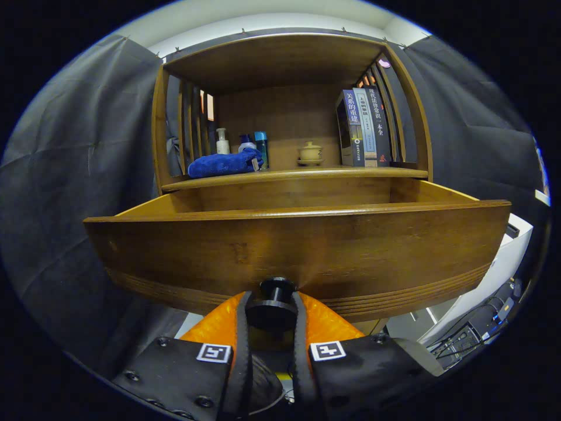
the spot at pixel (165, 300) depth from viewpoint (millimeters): 176
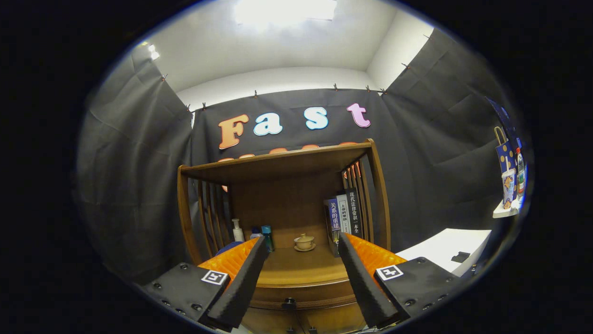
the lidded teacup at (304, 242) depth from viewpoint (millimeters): 658
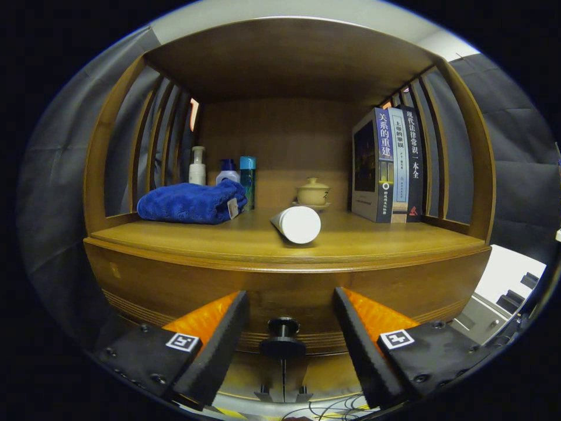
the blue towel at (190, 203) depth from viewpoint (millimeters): 304
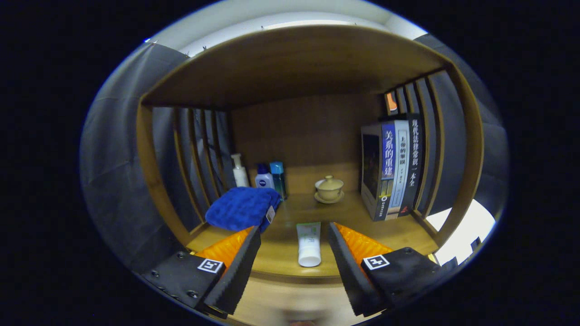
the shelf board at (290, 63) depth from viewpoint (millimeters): 206
